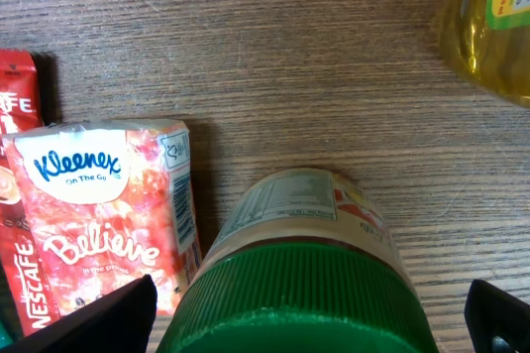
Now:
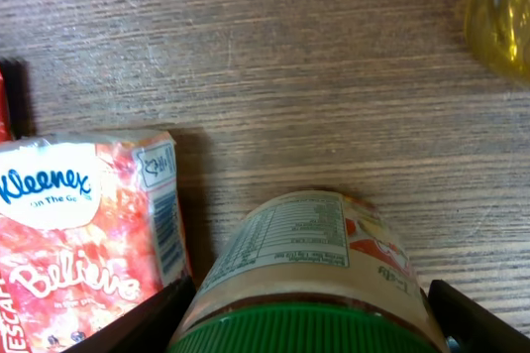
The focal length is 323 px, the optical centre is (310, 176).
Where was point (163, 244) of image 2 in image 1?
[180, 218]
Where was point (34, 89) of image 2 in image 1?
[62, 81]
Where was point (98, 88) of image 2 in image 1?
[121, 82]
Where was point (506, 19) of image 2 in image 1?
[469, 35]
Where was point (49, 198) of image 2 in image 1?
[82, 177]
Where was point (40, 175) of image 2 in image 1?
[75, 156]
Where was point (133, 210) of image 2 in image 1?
[156, 188]
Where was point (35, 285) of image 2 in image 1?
[65, 253]
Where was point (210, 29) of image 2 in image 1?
[223, 33]
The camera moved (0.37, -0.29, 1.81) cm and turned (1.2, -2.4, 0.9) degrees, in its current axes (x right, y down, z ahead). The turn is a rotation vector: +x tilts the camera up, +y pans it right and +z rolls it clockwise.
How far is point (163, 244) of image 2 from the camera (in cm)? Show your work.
Same point in image 1: (180, 218)
Lens distortion: small
Corrected for the turn = (180, 218) rotated by (-1.2, 2.4, -0.9) degrees = (196, 226)
Disparity in x = 196 - 163 = 33 px
Pixels from centre = 196 - 310 = -114 px
Depth = (focal length * move right - pixels from centre * move ahead) / disparity = (323 * 0.37 - (-114) * 1.81) / 33 = (119.51 - (-206.34)) / 33 = 325.85 / 33 = 9.9 cm
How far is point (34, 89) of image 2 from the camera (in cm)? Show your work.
Same point in image 1: (62, 81)
Lens distortion: small
Corrected for the turn = (62, 81) rotated by (-1.2, 2.4, -0.9) degrees = (83, 95)
Disparity in x = 83 - 34 = 49 px
Pixels from centre = 83 - 310 = -227 px
Depth = (focal length * move right - pixels from centre * move ahead) / disparity = (323 * 0.37 - (-227) * 1.81) / 49 = (119.51 - (-410.87)) / 49 = 530.38 / 49 = 10.8 cm
